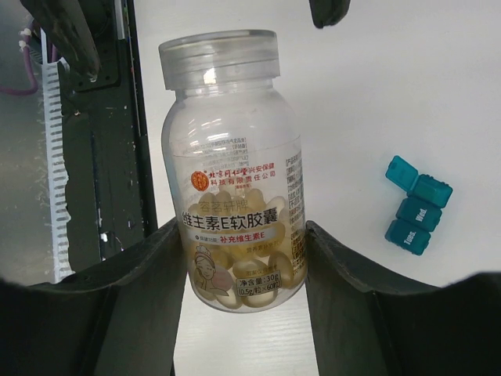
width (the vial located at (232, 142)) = 0.05 metres
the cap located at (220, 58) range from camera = 0.09 metres
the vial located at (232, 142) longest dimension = 0.09 metres
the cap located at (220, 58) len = 0.04 metres
